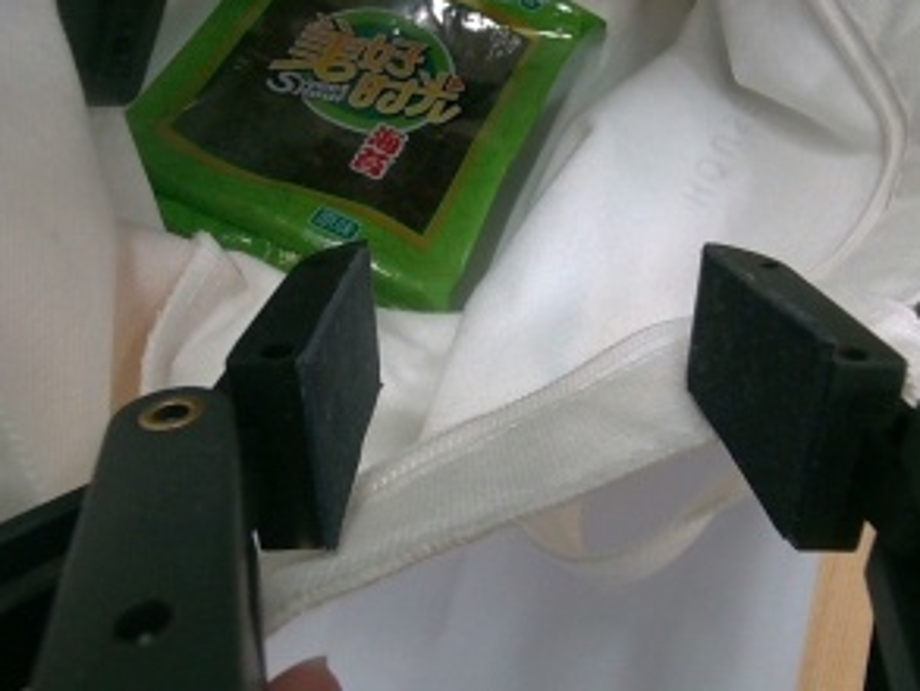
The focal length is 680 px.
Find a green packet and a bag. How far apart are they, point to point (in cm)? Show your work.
Green packet: pixel (334, 117), depth ≈ 20.5 cm
Bag: pixel (773, 117), depth ≈ 20.3 cm
Gap across the image ≈ 13.2 cm
Depth gap = 20.5 - 20.3 = 0.2 cm
Straight-line distance = √(gap across the image² + depth gap²) = √(13.2² + 0.2²) = 13.2 cm
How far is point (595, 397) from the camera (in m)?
0.12
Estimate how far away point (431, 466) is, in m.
0.10
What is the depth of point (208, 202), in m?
0.19
